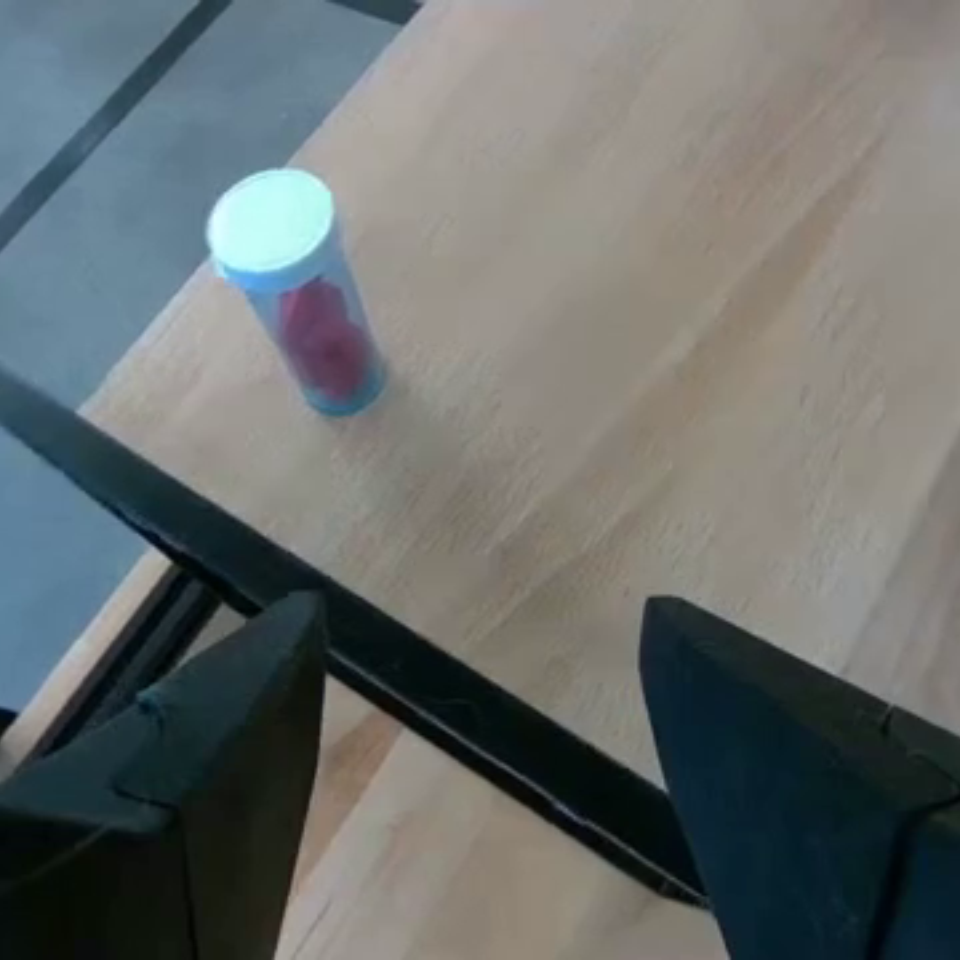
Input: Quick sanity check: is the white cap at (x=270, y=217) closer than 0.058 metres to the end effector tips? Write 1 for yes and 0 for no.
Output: 0
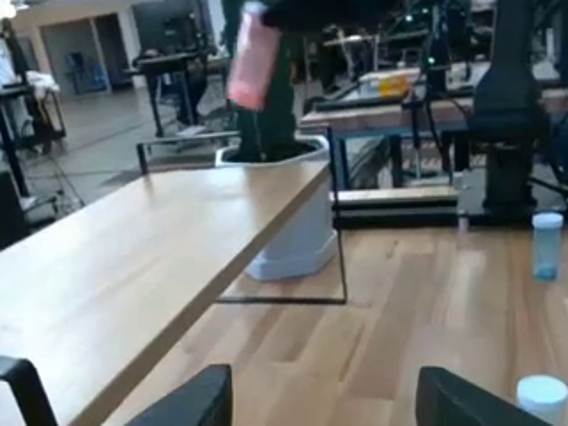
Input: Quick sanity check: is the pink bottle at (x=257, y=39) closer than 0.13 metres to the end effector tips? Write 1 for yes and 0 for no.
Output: 0
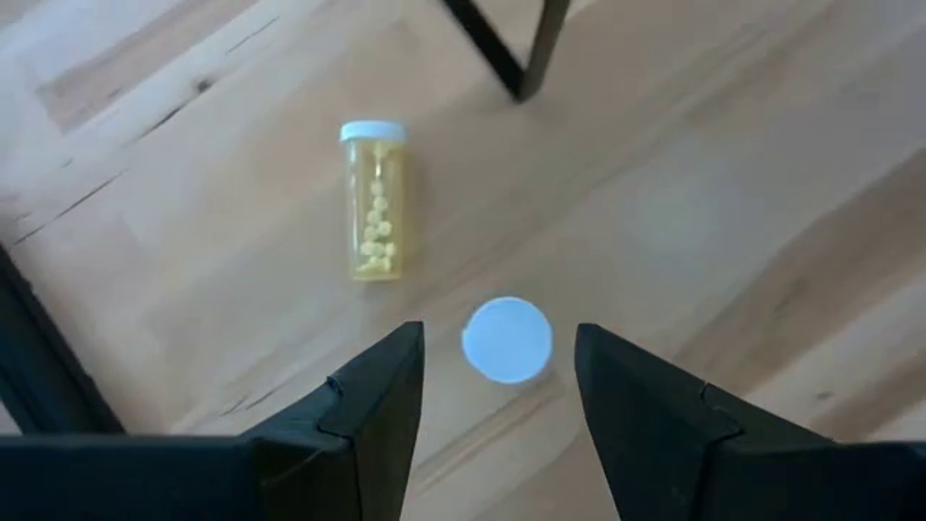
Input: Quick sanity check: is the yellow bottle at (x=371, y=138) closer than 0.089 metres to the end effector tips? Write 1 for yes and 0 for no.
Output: 0
